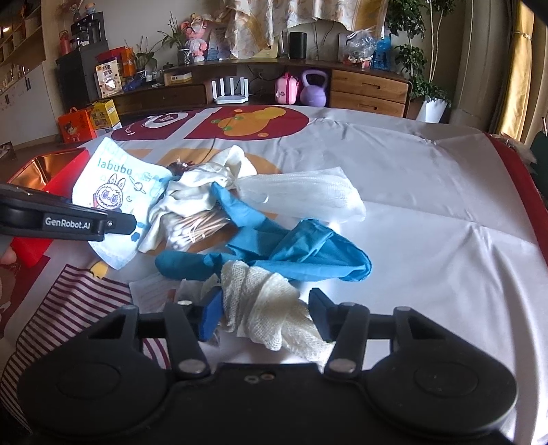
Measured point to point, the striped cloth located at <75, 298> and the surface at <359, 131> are 50.5 centimeters apart.
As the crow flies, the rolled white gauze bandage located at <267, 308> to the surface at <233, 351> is 5.3 centimeters.
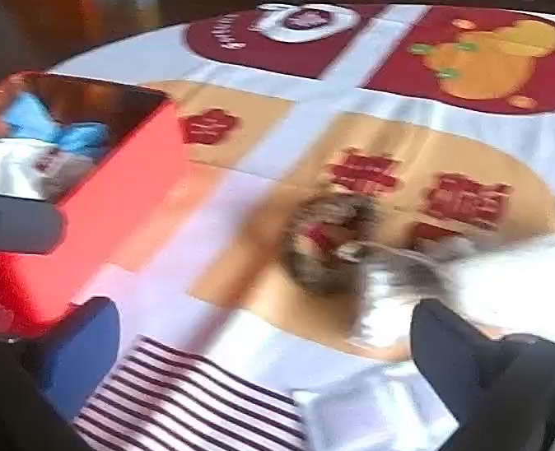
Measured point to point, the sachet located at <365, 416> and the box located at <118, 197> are 21.2 centimeters apart.
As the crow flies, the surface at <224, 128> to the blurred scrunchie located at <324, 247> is 17.3 centimeters.
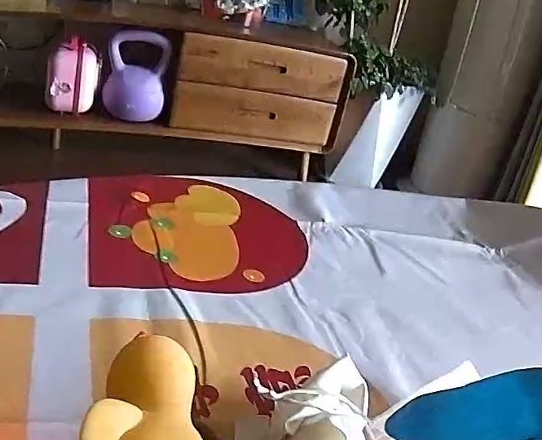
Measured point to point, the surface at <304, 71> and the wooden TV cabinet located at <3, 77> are 93.7 centimeters apart.
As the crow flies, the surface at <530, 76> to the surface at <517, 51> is 9.3 centimeters.
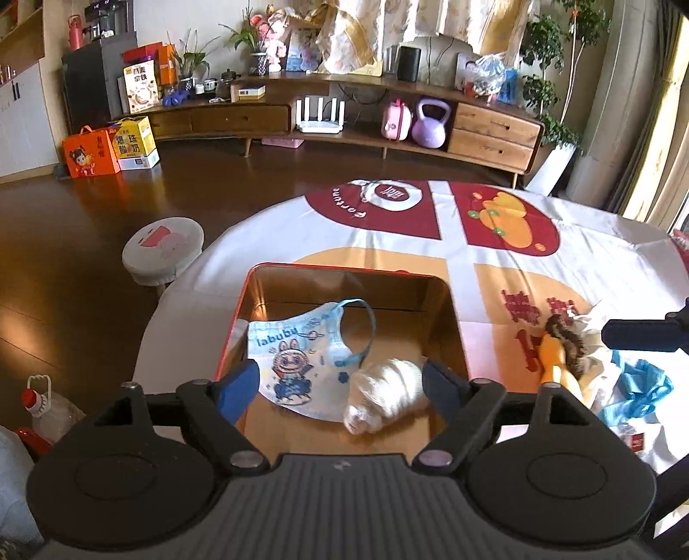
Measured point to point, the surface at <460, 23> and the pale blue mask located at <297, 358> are 181.1 centimeters apart.
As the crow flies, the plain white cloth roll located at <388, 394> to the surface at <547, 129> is 182.7 centimeters.
